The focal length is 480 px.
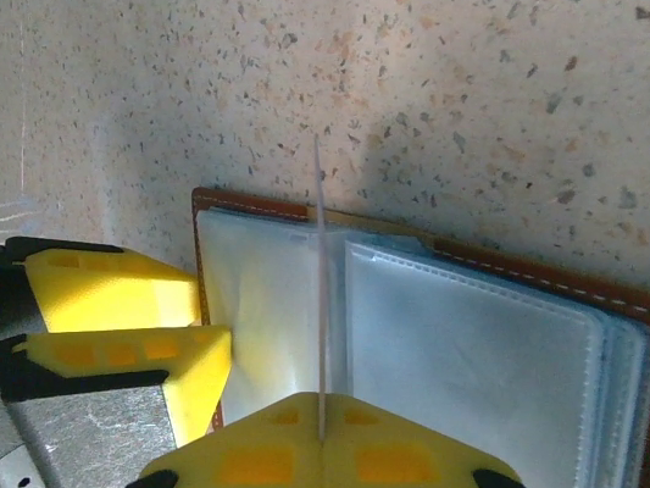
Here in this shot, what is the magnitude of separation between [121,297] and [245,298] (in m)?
0.05

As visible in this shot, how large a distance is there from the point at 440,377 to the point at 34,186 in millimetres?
319

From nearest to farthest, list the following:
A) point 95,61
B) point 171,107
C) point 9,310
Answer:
point 9,310 < point 171,107 < point 95,61

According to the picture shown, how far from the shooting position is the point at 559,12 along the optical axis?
8.2 centimetres

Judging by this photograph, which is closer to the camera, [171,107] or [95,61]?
[171,107]

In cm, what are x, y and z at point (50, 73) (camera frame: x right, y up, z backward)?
(-14.9, 9.2, -25.3)

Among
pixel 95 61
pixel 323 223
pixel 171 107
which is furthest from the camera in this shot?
pixel 95 61

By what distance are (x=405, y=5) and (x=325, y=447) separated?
0.09 m

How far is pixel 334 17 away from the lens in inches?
4.51

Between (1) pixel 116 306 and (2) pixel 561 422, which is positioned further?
(1) pixel 116 306

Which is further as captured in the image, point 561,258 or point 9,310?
point 9,310

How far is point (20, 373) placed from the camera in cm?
11.4

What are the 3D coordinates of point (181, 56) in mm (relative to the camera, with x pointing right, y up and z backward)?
(-50, 65, -164)

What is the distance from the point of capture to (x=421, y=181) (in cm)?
10.9

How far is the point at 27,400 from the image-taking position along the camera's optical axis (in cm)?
10.8

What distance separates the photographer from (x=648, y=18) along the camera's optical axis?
0.07m

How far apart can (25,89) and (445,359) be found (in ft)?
1.01

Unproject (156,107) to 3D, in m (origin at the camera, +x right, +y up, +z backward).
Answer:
(-0.065, 0.053, -0.183)

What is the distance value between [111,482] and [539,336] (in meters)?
0.12

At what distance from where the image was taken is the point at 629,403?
0.260 ft

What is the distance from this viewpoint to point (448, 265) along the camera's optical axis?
10.2cm

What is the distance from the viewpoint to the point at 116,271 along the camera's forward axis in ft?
0.56

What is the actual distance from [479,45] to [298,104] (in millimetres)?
53
